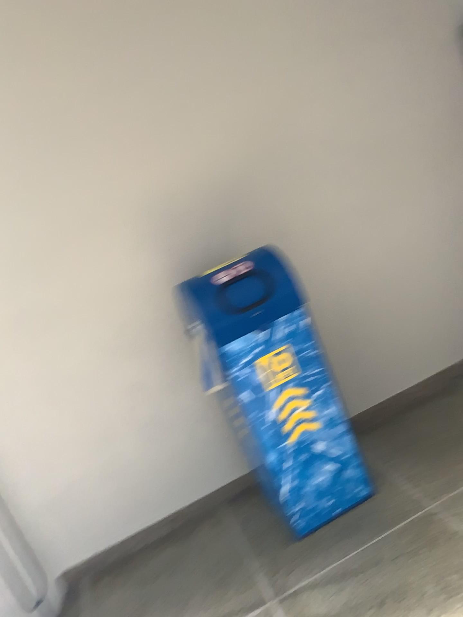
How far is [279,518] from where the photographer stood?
2.16m

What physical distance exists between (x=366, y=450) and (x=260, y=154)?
4.68 ft

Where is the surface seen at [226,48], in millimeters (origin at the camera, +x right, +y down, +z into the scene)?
(-24, -1099, 2193)

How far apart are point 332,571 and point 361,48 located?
7.19ft

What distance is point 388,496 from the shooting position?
2.04 meters

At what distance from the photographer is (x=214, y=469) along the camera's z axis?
7.97 feet

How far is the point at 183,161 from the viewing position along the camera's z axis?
7.25 feet

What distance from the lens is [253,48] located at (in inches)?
87.7

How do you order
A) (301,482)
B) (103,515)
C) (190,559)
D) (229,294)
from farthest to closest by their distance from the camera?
(103,515), (190,559), (301,482), (229,294)

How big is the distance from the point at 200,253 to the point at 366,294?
857mm

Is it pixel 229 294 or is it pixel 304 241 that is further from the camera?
pixel 304 241

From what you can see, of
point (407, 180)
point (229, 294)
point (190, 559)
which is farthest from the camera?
point (407, 180)

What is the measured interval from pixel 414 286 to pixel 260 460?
49.0 inches

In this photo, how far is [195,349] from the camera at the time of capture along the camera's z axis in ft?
7.48

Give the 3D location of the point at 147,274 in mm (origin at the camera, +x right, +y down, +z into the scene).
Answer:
(-368, -138, 2229)

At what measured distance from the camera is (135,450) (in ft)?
7.58

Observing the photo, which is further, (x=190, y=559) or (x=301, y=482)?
(x=190, y=559)

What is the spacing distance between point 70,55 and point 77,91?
0.14 metres

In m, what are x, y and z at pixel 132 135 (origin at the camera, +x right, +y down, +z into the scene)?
(-0.41, -0.71, 2.14)

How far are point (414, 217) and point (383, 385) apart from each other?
86 centimetres

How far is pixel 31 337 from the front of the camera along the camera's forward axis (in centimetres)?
213

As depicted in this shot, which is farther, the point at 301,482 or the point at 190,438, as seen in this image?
the point at 190,438

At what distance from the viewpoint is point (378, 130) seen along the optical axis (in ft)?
7.99
